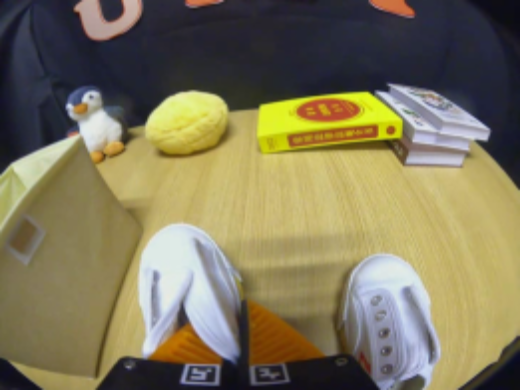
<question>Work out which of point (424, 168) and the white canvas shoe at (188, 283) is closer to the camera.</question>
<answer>white canvas shoe at (188, 283)</answer>
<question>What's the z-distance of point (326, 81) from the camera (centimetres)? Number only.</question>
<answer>57.0</answer>
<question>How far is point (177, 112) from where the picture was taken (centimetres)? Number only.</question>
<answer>37.0</answer>
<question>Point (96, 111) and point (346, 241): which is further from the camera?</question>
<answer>point (96, 111)</answer>
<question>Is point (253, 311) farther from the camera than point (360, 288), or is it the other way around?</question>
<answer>point (360, 288)</answer>
